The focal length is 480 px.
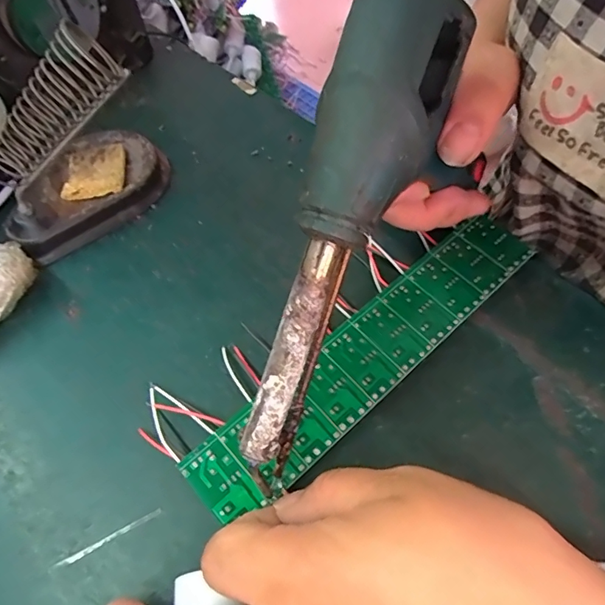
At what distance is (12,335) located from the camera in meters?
0.255

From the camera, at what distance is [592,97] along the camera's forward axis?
16.9cm

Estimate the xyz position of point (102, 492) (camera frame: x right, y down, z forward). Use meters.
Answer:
(-0.087, 0.083, 0.207)

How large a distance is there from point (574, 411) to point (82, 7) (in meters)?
0.387

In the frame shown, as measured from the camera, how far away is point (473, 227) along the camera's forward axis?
0.259 meters

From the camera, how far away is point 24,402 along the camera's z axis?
0.761 feet

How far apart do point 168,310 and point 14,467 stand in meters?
0.100

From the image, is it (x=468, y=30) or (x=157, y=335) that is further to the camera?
(x=157, y=335)

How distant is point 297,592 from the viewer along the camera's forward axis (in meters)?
0.137

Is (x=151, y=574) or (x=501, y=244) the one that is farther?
(x=501, y=244)

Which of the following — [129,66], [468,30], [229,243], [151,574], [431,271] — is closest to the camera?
[468,30]

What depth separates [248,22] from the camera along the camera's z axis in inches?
30.08

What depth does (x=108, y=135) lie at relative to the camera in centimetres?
32.2

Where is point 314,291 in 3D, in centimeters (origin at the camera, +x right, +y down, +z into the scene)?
(0.4, -0.4, 16.3)

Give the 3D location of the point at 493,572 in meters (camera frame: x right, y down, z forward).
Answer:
(0.050, 0.071, 0.124)

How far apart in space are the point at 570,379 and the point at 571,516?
6.2cm

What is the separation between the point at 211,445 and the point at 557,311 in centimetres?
18.4

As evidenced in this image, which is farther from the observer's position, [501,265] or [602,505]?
[501,265]

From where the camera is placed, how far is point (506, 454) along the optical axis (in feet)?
0.669

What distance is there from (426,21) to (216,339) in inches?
6.58

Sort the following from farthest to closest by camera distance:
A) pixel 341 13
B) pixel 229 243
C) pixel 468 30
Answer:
1. pixel 341 13
2. pixel 229 243
3. pixel 468 30

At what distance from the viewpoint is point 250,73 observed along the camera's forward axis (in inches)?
29.36
